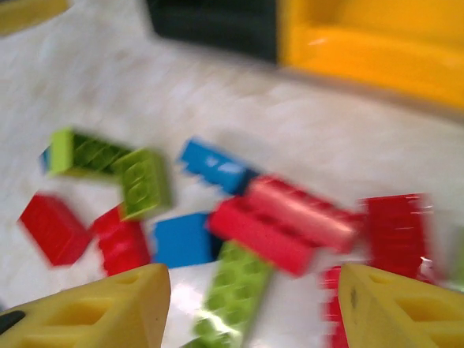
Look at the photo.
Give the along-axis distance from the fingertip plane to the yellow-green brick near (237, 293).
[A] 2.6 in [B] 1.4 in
[A]
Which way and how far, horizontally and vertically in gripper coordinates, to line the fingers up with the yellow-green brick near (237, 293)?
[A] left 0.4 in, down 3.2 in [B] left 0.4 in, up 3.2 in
[A]
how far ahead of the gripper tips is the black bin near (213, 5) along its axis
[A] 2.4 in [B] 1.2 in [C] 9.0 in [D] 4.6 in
[C]
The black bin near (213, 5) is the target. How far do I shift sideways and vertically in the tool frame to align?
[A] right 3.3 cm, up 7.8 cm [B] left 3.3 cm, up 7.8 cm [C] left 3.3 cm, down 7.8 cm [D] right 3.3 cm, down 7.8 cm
[B]
